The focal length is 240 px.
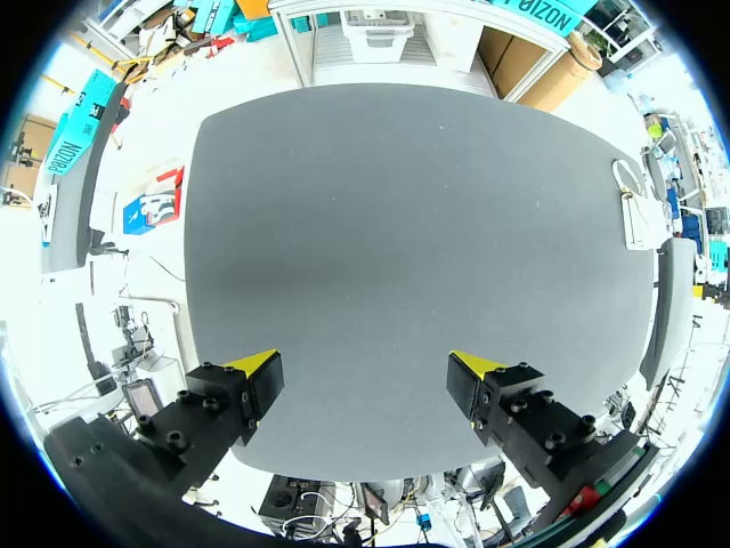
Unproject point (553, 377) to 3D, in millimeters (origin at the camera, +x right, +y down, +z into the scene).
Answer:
(364, 205, 324)

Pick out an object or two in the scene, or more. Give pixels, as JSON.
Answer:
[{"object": "bag", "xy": [635, 212]}]

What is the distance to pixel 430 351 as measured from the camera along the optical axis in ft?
1.05

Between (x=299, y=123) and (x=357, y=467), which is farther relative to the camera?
(x=357, y=467)

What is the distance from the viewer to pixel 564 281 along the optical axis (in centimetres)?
31.5

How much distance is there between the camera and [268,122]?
0.992ft

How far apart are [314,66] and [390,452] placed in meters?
1.50

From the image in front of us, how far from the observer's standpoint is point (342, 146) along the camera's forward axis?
0.30 m

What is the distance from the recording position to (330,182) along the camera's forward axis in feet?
1.01

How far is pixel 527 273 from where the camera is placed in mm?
314

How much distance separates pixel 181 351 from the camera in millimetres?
1092

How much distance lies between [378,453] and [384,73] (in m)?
1.41

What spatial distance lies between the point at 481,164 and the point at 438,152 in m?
0.07

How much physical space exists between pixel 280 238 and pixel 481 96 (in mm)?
408

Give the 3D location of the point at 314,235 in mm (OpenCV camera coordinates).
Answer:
(-66, -46, 311)

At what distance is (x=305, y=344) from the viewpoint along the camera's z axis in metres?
0.32
